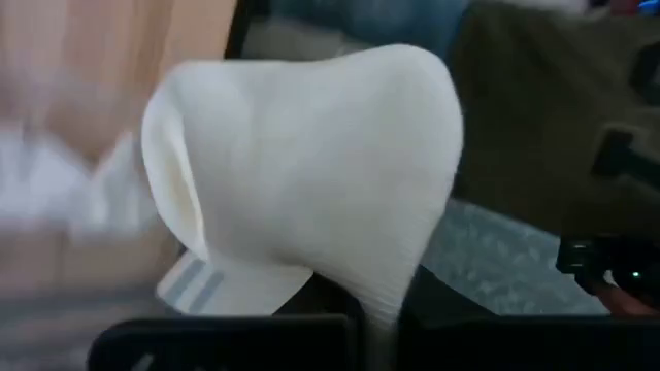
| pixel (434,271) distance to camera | 1703 millimeters |
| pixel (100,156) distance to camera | 331 millimeters |
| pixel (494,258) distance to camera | 1523 millimeters |
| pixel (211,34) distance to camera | 377 millimeters |
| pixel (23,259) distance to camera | 309 millimeters |
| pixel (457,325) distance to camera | 45 millimeters |
